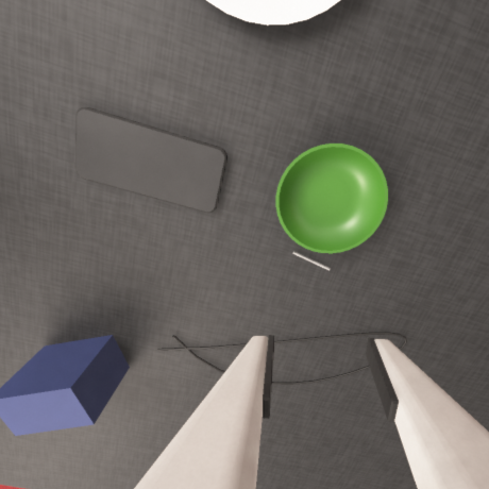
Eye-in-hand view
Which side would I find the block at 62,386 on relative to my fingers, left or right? Left
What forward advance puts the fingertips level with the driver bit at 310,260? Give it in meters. 0.238 m
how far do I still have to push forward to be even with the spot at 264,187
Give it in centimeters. 23.8 cm
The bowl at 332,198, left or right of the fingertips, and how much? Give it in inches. Right by 1.4 in
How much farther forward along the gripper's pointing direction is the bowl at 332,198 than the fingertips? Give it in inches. 9.2 in
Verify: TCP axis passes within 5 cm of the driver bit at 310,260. No
